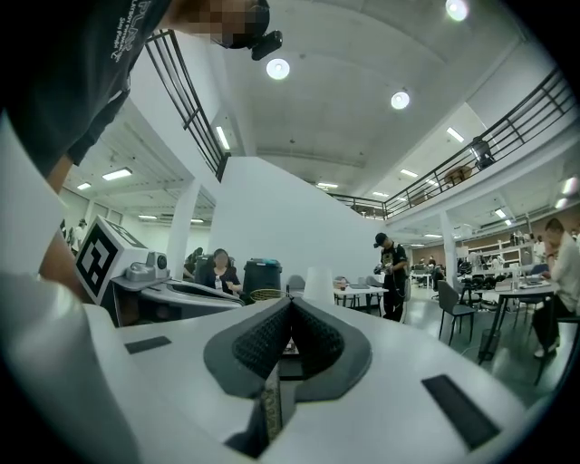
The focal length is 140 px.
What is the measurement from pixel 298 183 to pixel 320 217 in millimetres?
955

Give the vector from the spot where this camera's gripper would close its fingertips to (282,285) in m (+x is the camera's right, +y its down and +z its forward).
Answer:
(-0.165, 1.014, 2.548)

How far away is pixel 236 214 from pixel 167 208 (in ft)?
12.257

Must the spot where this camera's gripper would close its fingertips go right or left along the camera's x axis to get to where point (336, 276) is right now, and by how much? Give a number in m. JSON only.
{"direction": "right", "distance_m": 0.992}

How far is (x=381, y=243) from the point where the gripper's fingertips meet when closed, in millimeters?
2295

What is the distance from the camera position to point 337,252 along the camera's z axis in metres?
2.928

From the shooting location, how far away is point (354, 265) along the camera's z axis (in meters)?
2.901

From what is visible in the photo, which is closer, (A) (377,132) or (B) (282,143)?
(A) (377,132)

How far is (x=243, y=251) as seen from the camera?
2.734 meters

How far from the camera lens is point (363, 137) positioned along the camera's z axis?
457.6 centimetres

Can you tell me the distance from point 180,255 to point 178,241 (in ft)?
0.732

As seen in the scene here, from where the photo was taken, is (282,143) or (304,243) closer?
(304,243)

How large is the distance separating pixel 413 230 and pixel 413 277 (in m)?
2.734

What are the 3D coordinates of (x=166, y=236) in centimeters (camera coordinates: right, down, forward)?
(-550.6, 22.5, 485.9)

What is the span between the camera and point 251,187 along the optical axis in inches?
120.55

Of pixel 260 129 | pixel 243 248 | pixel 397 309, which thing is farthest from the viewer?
pixel 260 129

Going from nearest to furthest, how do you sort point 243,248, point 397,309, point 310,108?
point 397,309
point 243,248
point 310,108

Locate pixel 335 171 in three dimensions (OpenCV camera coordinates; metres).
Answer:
(2.380, -3.197, 6.771)

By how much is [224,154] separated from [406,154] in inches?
235.73

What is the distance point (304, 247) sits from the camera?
2.877 metres

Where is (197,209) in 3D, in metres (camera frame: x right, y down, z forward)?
(-3.147, -0.743, 4.072)

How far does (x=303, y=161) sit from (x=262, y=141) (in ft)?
7.038

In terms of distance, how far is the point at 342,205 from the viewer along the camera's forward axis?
3161 millimetres

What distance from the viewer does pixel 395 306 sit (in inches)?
65.18

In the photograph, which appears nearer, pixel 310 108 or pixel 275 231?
pixel 275 231

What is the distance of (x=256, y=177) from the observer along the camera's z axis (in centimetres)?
312.6

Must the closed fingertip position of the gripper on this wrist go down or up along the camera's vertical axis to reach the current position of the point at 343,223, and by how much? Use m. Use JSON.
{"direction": "up", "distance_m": 0.251}
